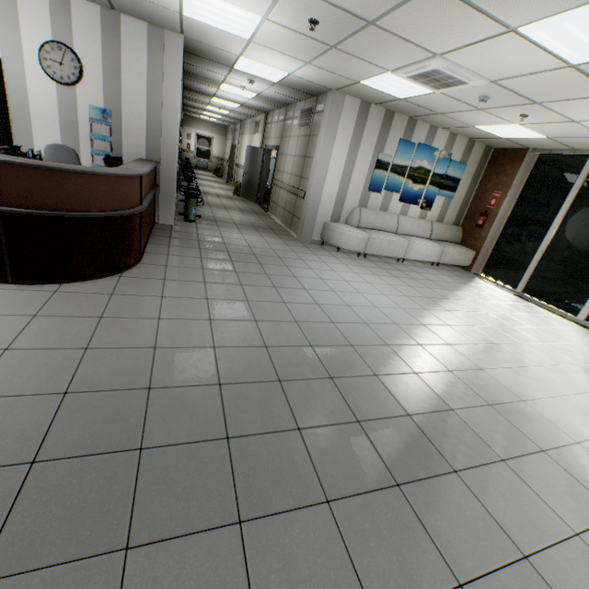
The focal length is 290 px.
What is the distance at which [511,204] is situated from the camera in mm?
7730

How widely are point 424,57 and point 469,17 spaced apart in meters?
1.10

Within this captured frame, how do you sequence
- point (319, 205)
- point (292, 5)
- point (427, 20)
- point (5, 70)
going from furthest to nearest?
point (319, 205), point (5, 70), point (292, 5), point (427, 20)

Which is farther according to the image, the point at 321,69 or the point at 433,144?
the point at 433,144

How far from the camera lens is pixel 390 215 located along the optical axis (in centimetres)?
781

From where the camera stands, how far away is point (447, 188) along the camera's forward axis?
8148 millimetres

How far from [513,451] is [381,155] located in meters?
6.66

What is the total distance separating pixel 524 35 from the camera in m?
2.90

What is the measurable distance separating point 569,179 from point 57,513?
9.67 meters

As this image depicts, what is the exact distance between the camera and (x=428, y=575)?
145 centimetres

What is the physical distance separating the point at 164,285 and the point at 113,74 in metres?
4.15

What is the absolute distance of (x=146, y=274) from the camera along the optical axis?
3.84 metres

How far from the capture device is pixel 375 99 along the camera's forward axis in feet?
20.3

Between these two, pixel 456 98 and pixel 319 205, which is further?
pixel 319 205

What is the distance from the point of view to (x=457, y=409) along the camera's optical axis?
8.79 feet

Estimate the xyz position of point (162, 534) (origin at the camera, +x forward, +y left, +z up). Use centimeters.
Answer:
(137, 61, -112)

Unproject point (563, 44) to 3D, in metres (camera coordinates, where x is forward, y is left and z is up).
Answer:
(2.88, -2.63, 2.44)

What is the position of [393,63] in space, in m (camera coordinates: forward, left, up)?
(4.22, -1.42, 3.30)

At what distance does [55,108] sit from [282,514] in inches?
267

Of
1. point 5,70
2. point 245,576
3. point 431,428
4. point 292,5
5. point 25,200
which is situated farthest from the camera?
point 5,70

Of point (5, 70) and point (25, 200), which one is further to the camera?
point (5, 70)

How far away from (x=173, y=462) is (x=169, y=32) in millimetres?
6489

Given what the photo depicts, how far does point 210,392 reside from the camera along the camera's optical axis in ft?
7.30
